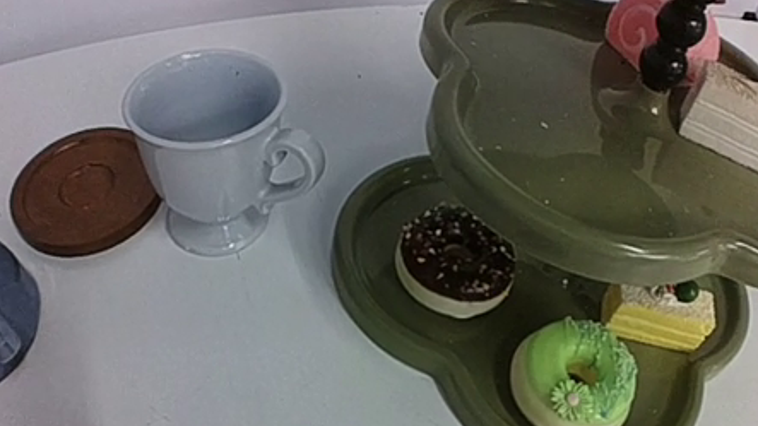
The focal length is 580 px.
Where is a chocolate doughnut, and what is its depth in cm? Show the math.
Position in the image: (454, 264)
Edges: (405, 226), (500, 301)
Size in pixels = √((500 − 405)² + (301 − 226)²) = 121 px
True size ≈ 6.8 cm
Depth = focal length × true size / size in pixels = 580 × 6.8 / 121 = 32.6 cm
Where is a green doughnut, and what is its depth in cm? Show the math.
Position in the image: (587, 375)
Edges: (530, 336), (619, 424)
Size in pixels = √((619 − 530)² + (424 − 336)²) = 125 px
True size ≈ 6.5 cm
Depth = focal length × true size / size in pixels = 580 × 6.5 / 125 = 30.2 cm
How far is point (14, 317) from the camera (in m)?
0.248
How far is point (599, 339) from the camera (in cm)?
30.0
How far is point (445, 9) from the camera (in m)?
0.279
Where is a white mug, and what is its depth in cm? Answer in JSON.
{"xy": [202, 110], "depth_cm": 30.6}
